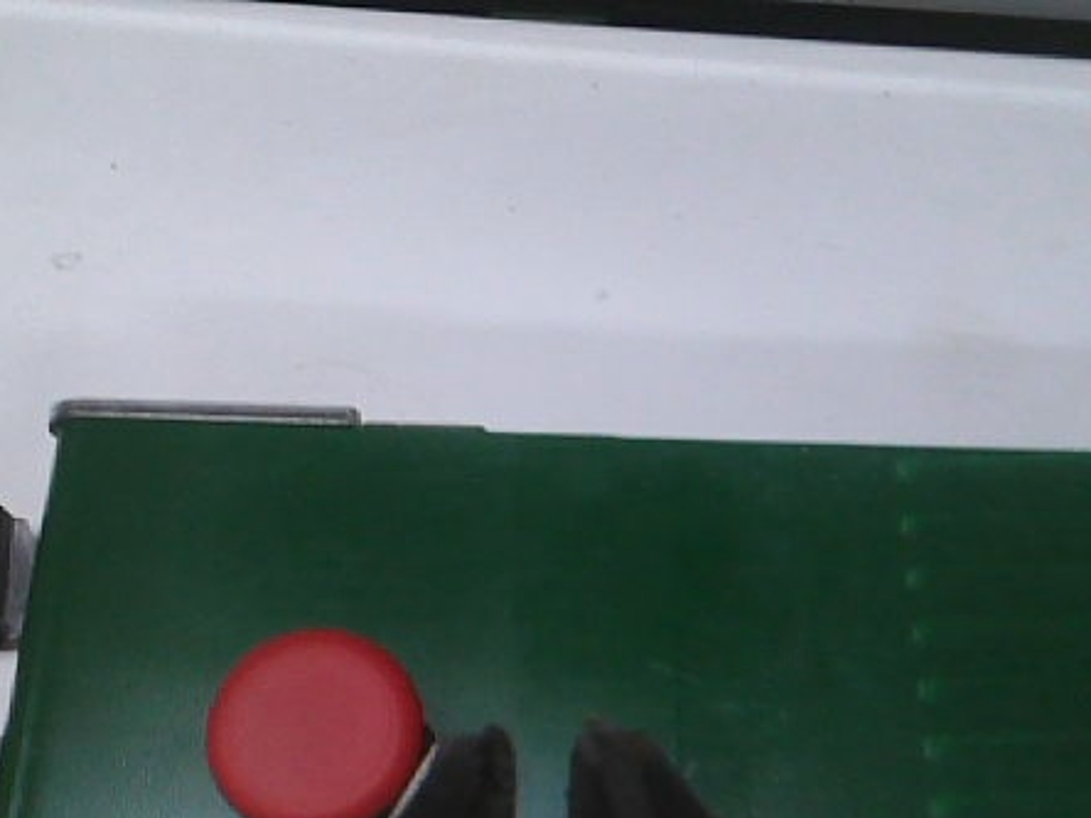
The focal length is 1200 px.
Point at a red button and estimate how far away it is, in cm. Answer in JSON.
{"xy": [315, 718], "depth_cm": 24.7}
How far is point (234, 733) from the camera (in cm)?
24.5
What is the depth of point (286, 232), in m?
0.420
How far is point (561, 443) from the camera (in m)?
0.319
